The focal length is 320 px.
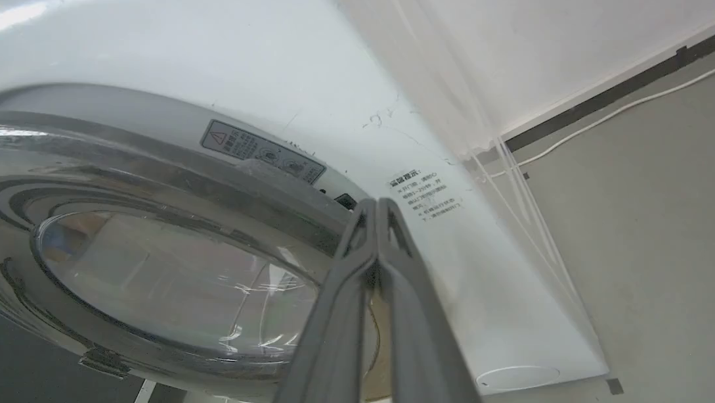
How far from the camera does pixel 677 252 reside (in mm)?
483

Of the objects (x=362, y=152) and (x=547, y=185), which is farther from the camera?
(x=547, y=185)

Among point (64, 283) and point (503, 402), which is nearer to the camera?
point (64, 283)

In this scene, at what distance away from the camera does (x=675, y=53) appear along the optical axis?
57.9 cm

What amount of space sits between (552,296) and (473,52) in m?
0.531

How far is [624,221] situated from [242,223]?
67.8 centimetres

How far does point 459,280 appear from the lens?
26.5cm

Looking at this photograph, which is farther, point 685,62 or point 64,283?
point 685,62

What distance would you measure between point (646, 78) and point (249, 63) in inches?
33.13

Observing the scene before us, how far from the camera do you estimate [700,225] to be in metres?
0.480

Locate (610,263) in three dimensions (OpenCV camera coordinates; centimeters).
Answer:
(44.1, 10.8, 53.9)

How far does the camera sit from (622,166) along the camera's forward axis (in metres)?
0.626

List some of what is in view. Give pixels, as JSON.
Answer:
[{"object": "washing machine door", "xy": [148, 265]}]

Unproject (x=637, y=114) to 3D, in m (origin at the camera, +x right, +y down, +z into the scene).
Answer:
(0.616, -0.192, 0.664)

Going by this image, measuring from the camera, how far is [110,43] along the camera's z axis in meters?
0.159

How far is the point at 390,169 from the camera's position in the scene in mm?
191

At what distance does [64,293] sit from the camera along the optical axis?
1.149ft

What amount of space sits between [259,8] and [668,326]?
63.6 cm
